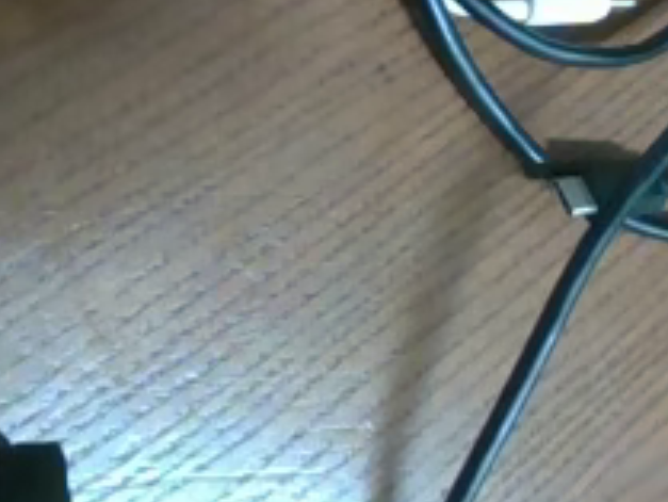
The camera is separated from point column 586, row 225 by 21.2 centimetres.
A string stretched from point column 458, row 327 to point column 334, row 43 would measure 5.9 centimetres.
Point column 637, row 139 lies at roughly 21.7 centimetres from the camera.
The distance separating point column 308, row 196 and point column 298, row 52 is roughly 2.5 centimetres.
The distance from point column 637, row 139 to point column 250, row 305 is 9.3 centimetres.
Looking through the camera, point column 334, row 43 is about 18.4 centimetres away.
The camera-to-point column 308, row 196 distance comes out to 18.4 centimetres.
